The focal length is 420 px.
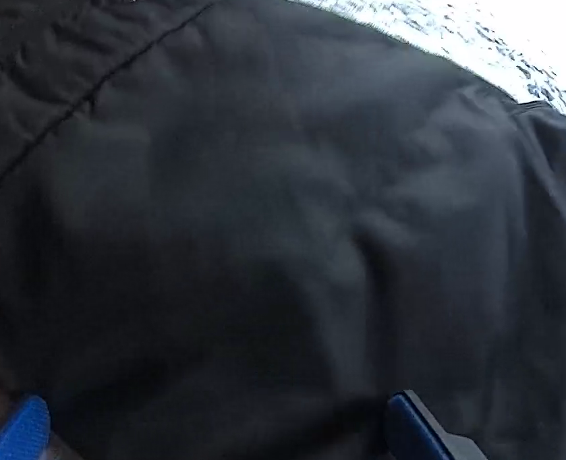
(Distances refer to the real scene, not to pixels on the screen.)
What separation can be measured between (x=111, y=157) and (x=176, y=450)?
0.091 meters

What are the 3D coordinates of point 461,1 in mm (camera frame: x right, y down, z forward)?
(246, -306, 455)

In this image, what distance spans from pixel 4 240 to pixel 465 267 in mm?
149

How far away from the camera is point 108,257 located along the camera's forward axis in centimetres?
10.8

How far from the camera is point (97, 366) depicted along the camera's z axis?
0.330ft

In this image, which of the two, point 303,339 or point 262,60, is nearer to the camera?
point 303,339

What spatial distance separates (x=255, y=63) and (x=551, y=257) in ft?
0.451

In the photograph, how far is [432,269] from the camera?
12.6 centimetres

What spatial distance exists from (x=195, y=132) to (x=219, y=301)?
0.059m

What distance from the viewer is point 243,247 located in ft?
0.375

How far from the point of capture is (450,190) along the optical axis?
141mm

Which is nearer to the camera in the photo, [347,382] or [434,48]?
[347,382]

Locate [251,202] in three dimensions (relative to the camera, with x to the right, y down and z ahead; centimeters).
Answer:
(-0.9, -0.8, 12.3)

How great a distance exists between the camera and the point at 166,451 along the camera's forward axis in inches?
3.74

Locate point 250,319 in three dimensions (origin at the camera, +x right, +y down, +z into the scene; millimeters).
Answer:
(-9, 24, 110)

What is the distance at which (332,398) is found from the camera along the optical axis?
0.349 ft

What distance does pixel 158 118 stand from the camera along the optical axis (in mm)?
136

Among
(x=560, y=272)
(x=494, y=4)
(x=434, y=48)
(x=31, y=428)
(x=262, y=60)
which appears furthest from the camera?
(x=494, y=4)

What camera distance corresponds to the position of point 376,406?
0.109 meters

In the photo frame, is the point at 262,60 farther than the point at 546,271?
Yes

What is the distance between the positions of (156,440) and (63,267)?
5.6 centimetres

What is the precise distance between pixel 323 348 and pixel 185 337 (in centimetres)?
3.8

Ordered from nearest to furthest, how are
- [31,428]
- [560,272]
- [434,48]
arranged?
[31,428] < [560,272] < [434,48]
